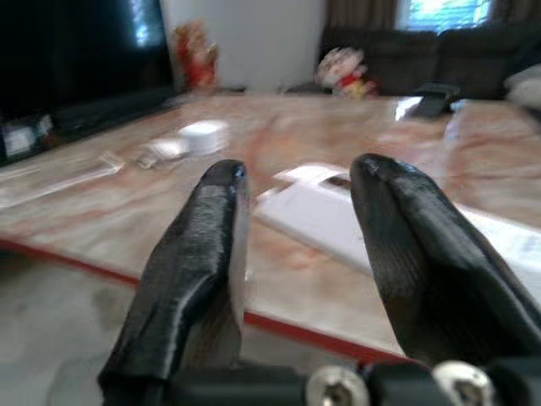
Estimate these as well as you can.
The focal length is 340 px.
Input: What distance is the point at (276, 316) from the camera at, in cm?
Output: 27.5 cm
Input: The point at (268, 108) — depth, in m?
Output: 1.008 m
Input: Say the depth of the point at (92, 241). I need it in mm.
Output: 399 mm
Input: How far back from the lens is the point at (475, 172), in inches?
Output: 18.6 in
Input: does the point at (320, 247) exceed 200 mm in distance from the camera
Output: Yes
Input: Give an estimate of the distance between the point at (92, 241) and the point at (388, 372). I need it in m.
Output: 0.410 m
